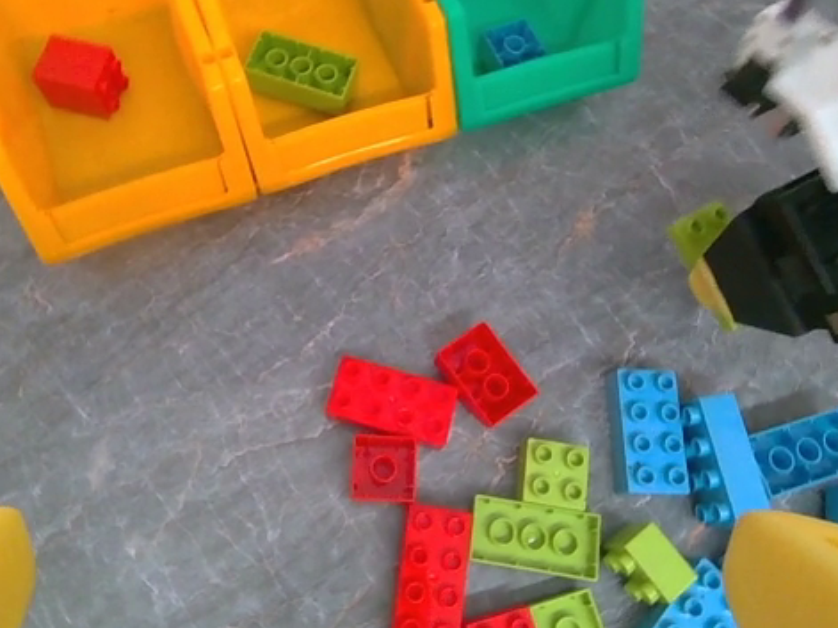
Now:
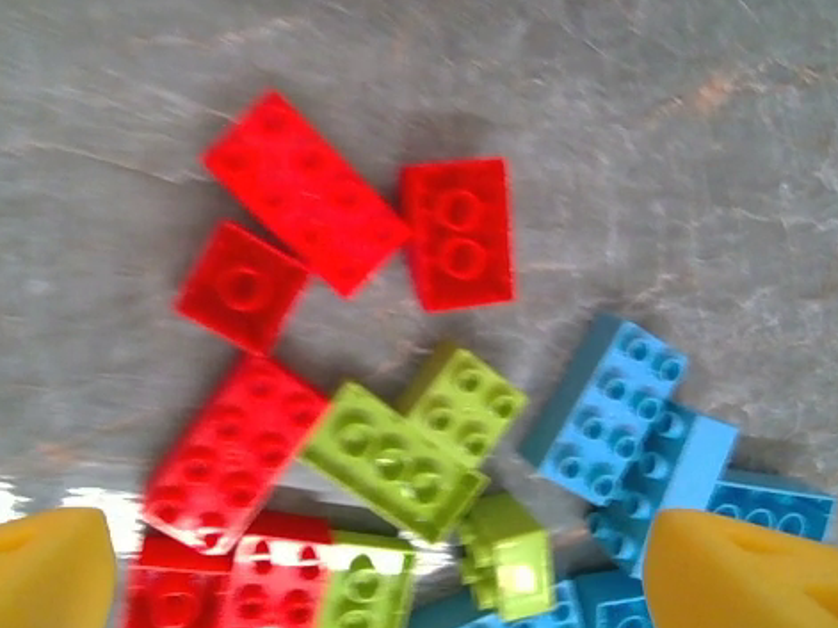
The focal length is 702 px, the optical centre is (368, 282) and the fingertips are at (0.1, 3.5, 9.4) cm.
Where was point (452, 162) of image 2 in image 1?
[458, 338]
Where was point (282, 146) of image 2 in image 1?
[363, 380]
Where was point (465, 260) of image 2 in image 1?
[498, 387]
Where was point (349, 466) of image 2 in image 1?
[509, 553]
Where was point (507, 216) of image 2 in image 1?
[510, 353]
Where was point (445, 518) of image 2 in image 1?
[593, 556]
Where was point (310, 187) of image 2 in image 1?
[390, 393]
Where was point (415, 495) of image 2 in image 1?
[563, 551]
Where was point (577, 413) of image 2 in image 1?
[627, 440]
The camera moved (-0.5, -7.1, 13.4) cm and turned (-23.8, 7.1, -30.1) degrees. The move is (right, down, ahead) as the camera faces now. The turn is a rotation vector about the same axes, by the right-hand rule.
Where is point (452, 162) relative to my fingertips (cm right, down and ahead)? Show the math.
Match in image 1: (458, 338)
Lens distortion: small
Without the rotation = (458, 338) rotated by (23.8, -7.1, 30.1) degrees = (412, 69)
Disparity in y = 69 − 162 = -93 px
Pixels from centre = 69 − 282 = -213 px
Depth = (focal length × move down − pixels from centre × move ahead) / disparity = (702 × (-7.1) − (-213) × 13.4) / (-93) = (-4984.2 − (-2854.2)) / (-93) = -2130 / (-93) = 22.9 cm
Right of the camera = (x − centre x) × depth / focal length = (452 − 368) × 22.9 / 702 = 2.7 cm
Down from the camera = (y − centre y) × depth / focal length = (162 − 282) × 22.9 / 702 = -3.9 cm
From the fingertips = (right, down, depth) − fingertips = (2.7, -3.9, 22.9) − (0.1, 3.5, 9.4) = (2.6, -7.4, 13.5) cm
Would closing now pinch that exact spot? no
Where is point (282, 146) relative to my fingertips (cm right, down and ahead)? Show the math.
Match in image 1: (363, 380)
Lens distortion: small
Without the rotation = (363, 380) rotated by (23.8, -7.1, 30.1) degrees = (304, 55)
Disparity in y = 55 − 146 = -91 px
Pixels from centre = 55 − 282 = -227 px
Depth = (focal length × move down − pixels from centre × move ahead) / disparity = (702 × (-7.1) − (-227) × 13.4) / (-91) = (-4984.2 − (-3041.8)) / (-91) = -1942.4 / (-91) = 21.3 cm
Right of the camera = (x − centre x) × depth / focal length = (282 − 368) × 21.3 / 702 = -2.6 cm
Down from the camera = (y − centre y) × depth / focal length = (146 − 282) × 21.3 / 702 = -4.1 cm
From the fingertips = (right, down, depth) − fingertips = (-2.6, -4.1, 21.3) − (0.1, 3.5, 9.4) = (-2.7, -7.6, 11.9) cm
Would closing now pinch that exact spot? no
